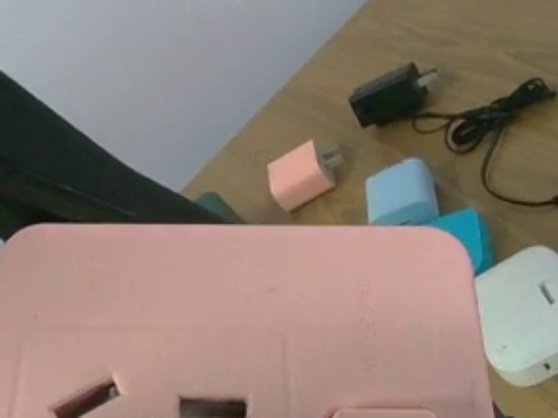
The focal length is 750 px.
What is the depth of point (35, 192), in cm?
12.6
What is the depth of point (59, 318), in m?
0.088
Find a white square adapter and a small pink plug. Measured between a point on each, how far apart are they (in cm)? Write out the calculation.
White square adapter: pixel (539, 312), depth ~ 36.5 cm
Small pink plug: pixel (300, 173), depth ~ 54.9 cm
Offset across the image ~ 12.6 cm
Depth offset = 54.9 - 36.5 = 18.4 cm
Straight-line distance = sqrt(offset across the image**2 + depth offset**2) = sqrt(12.6**2 + 18.4**2) = 22.3 cm
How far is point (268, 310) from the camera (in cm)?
8.8
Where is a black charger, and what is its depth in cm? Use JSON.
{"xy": [386, 95], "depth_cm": 54.1}
